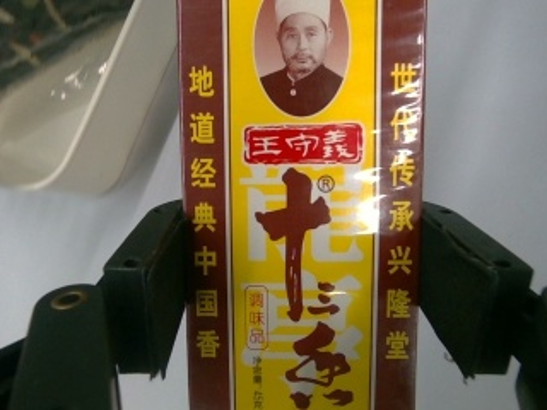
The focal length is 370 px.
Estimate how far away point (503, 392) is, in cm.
15.2
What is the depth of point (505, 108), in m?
0.169
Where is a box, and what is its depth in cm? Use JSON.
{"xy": [301, 69], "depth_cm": 7.9}
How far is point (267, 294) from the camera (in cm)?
8.4
